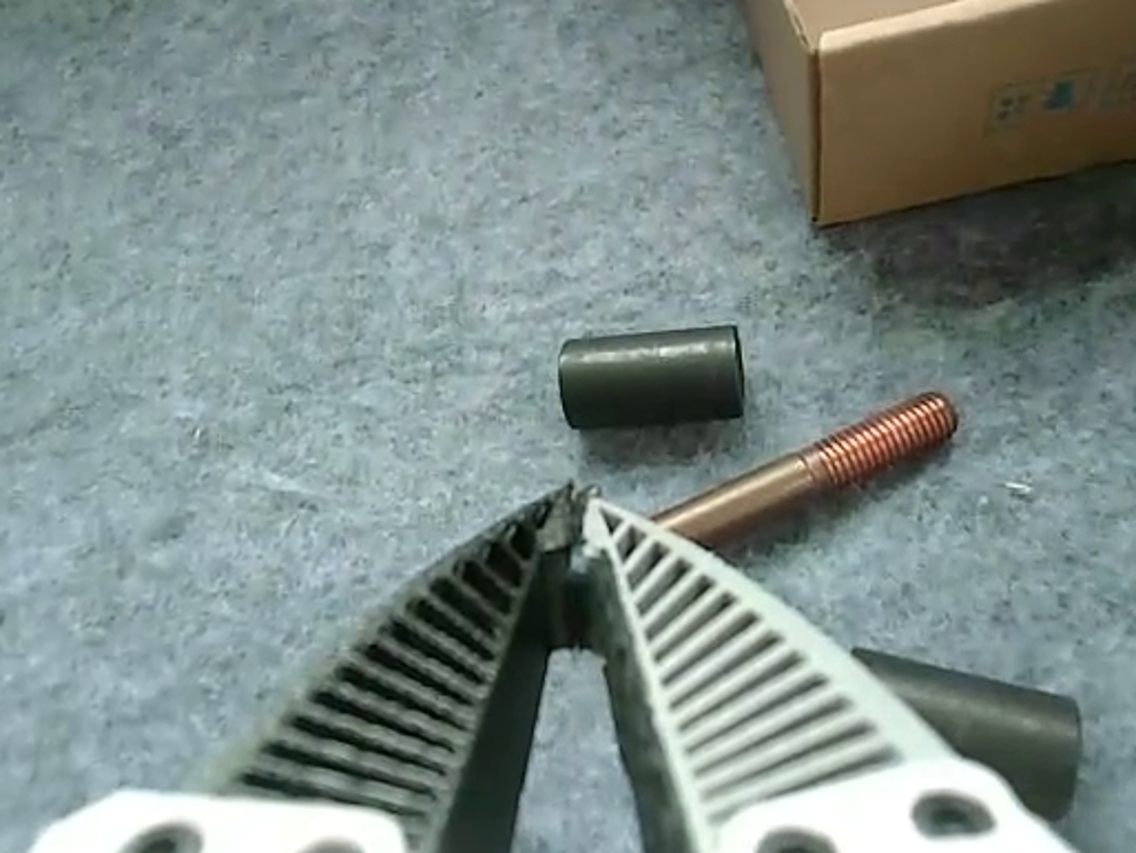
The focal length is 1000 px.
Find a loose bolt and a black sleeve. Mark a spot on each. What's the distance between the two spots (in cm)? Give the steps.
Loose bolt: pixel (813, 468), depth ≈ 18.0 cm
Black sleeve: pixel (652, 379), depth ≈ 18.7 cm
Offset across the image ≈ 3.3 cm
Depth offset = 18.7 - 18.0 = 0.7 cm
Distance = sqrt(offset across the image^2 + depth offset^2) = sqrt(3.3^2 + 0.7^2) = 3.4 cm
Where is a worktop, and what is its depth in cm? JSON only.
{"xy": [260, 162], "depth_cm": 25.3}
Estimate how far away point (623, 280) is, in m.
0.216
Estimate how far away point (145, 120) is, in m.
0.268
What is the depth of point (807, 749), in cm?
8.3
